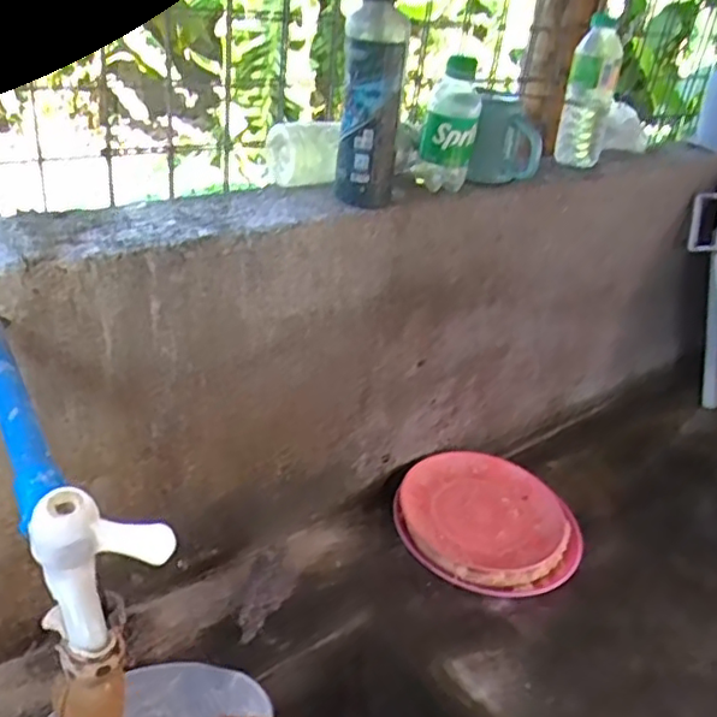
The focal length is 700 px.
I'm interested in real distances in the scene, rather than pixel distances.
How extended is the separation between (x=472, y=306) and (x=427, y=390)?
0.11 metres

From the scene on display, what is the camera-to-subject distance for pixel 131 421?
0.61 meters

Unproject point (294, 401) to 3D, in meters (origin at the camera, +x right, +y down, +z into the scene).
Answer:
(-0.065, 0.043, 0.713)

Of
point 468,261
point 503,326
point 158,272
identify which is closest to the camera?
point 158,272

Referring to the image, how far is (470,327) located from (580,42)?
347mm

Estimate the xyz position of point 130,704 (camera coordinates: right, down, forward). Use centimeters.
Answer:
(-16.8, 25.5, 51.9)

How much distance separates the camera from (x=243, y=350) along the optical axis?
64.4 cm

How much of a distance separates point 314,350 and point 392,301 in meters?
0.10

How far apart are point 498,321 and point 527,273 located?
69 mm

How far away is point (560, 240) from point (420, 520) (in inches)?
14.40

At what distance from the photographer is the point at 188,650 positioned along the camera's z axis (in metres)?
0.69

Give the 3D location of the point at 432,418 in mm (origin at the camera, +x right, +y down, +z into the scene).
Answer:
(91, 73, 865)

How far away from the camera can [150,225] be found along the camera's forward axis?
566mm

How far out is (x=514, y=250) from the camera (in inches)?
31.29

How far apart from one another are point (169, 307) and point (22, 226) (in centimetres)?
12.1

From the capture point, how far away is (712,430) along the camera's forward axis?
111.5 cm

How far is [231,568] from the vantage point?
75.9cm

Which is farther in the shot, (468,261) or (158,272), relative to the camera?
(468,261)

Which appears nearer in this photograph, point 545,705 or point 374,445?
point 545,705

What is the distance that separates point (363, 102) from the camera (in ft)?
1.97

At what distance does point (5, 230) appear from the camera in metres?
0.52

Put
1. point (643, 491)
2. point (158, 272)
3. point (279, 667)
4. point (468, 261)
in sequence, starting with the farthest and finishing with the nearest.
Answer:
point (643, 491) > point (468, 261) > point (279, 667) > point (158, 272)

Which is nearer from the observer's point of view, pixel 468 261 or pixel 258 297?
pixel 258 297
